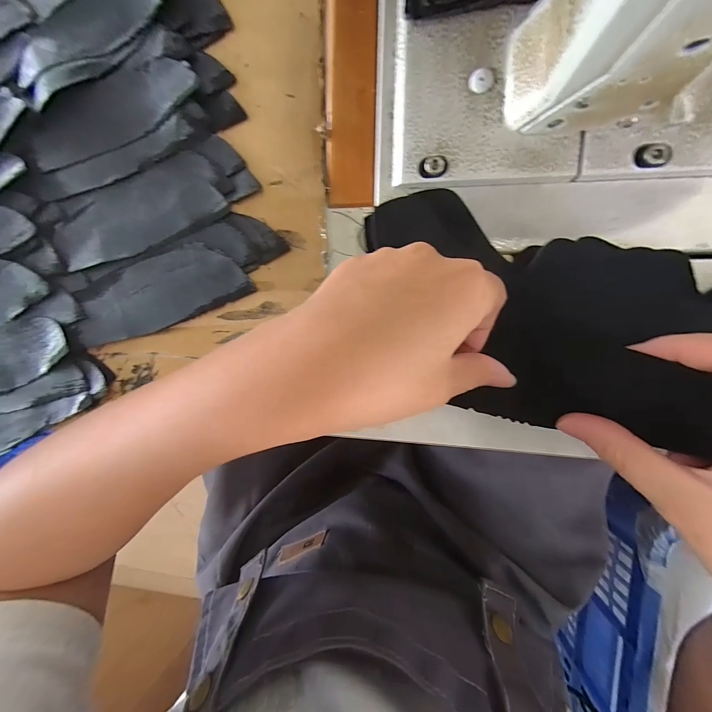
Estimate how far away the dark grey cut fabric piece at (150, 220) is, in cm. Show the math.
Edge pixels: (54, 249), (210, 183)
Physical span ≈ 11.7 cm
Apparent span = √((210 - 54)² + (249 - 183)²) = 169 px
Focal length ≈ 310 px
Depth = focal length × physical span / apparent span = 310 × 11.7 / 169 = 21.5 cm
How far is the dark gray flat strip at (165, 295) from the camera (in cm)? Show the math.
Edge pixels: (75, 333), (241, 268)
Physical span ≈ 12.2 cm
Apparent span = √((241 - 75)² + (333 - 268)²) = 178 px
Depth = focal length × physical span / apparent span = 310 × 12.2 / 178 = 21.2 cm
